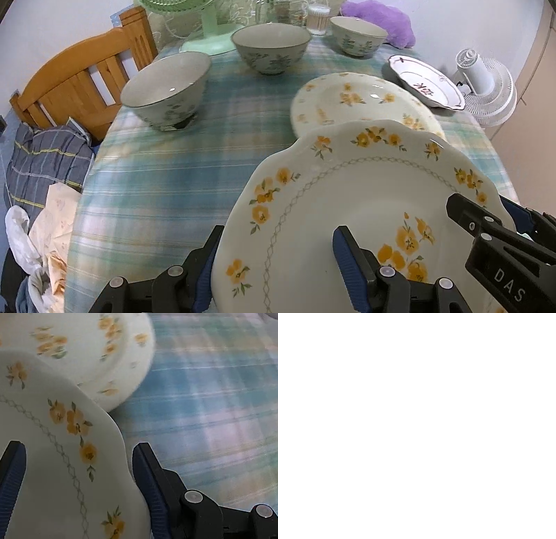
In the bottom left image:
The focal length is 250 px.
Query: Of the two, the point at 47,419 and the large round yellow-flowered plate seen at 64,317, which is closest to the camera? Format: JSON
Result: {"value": "point at 47,419"}
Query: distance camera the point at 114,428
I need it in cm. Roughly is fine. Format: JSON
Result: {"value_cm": 11}
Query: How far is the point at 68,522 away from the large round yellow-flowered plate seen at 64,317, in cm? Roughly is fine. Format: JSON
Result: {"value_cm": 21}
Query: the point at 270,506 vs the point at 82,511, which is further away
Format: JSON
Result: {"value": "point at 270,506"}
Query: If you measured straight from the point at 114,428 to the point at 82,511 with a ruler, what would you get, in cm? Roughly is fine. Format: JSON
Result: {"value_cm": 4}
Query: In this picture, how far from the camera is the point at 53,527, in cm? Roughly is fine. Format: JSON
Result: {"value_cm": 11}
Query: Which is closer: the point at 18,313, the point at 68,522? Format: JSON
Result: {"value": "point at 68,522"}
